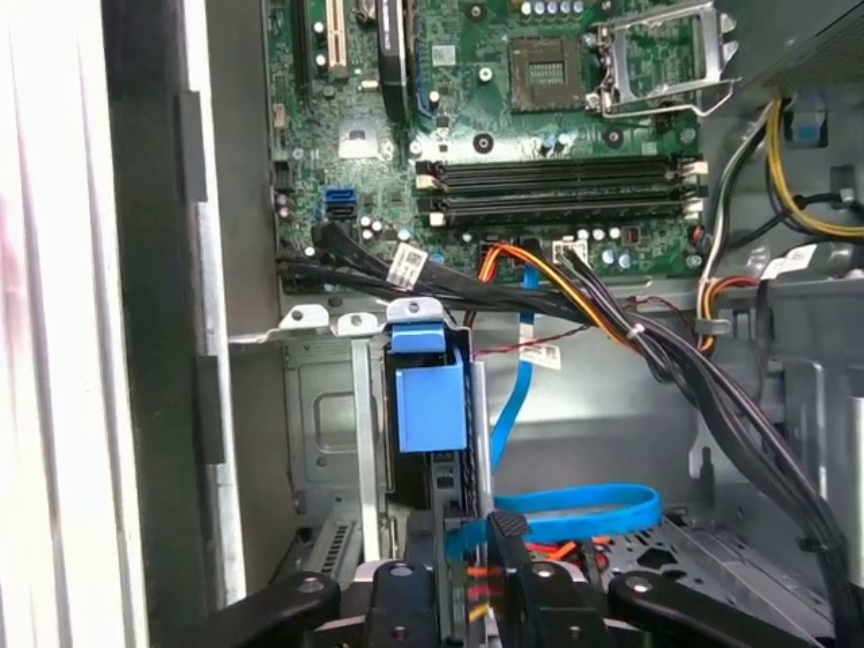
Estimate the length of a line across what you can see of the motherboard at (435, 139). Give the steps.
Actual size ≈ 24.4 cm
Edge pixels: (272, 139), (698, 139)
Apparent size = 698 - 272 = 426 px
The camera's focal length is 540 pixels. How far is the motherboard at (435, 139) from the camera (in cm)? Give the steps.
Depth = focal length · actual size / apparent size = 540 · 24.4 / 426 = 30.9 cm
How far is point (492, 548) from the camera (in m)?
0.139
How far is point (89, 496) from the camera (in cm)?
15.0
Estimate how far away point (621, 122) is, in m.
0.307
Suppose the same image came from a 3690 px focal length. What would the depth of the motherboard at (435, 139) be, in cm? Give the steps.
Depth = focal length · actual size / apparent size = 3690 · 24.4 / 426 = 211.4 cm
